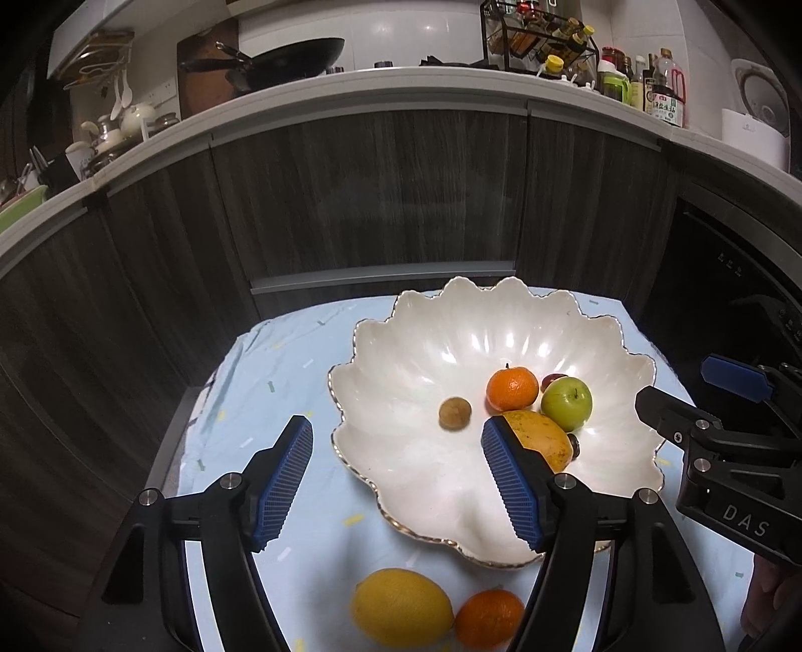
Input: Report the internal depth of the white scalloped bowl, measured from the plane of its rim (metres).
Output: 0.062
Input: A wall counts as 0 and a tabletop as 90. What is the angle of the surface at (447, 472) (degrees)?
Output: 86
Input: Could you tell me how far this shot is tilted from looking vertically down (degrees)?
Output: 52
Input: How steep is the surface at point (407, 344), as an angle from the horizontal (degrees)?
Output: 49
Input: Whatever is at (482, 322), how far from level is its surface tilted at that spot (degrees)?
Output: 49
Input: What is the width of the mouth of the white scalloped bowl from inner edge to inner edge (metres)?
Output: 0.263
